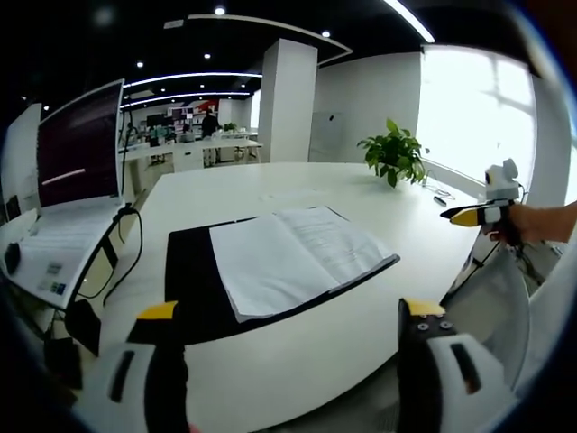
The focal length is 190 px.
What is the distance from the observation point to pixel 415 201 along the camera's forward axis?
2.620 feet

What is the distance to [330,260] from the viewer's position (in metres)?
0.372

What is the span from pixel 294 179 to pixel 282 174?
0.315 feet

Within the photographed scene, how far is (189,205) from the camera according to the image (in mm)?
581

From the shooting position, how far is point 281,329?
23.9 cm

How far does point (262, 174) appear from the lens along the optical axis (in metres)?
0.970

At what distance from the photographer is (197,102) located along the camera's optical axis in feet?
17.897

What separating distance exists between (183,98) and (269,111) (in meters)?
5.010

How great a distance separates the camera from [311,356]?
20.0cm

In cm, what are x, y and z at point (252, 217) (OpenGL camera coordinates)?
(-10.8, -0.4, -53.4)

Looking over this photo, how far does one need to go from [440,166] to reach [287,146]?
235.3 cm

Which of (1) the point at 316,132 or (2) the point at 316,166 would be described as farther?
(1) the point at 316,132

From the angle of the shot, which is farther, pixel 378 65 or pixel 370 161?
pixel 378 65

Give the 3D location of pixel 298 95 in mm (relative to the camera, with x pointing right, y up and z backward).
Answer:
(133, 1974, -2641)

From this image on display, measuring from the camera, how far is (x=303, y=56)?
2.315 meters

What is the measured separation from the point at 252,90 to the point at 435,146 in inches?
256.86

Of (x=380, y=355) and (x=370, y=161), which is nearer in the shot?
(x=380, y=355)

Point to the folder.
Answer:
(194, 280)
